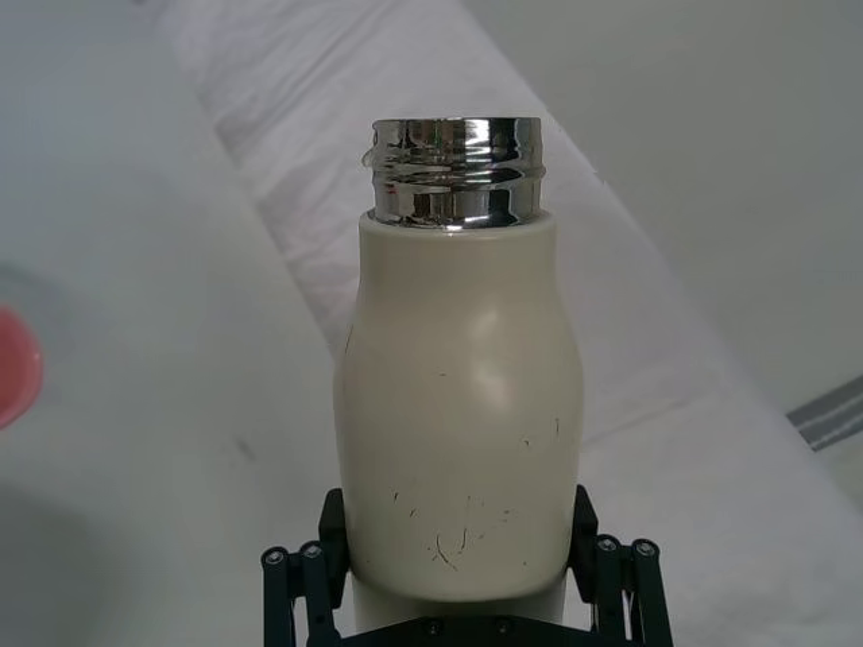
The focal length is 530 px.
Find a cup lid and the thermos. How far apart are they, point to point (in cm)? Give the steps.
Cup lid: pixel (12, 367), depth: about 20.2 cm
Thermos: pixel (459, 419), depth: about 12.3 cm
Difference across the image: about 16.8 cm
Depth difference = 20.2 - 12.3 = 7.9 cm
Total distance = sqrt(difference across the image^2 + depth difference^2) = sqrt(16.8^2 + 7.9^2) = 18.6 cm
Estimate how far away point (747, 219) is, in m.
0.670
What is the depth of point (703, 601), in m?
0.453
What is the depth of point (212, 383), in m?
0.388
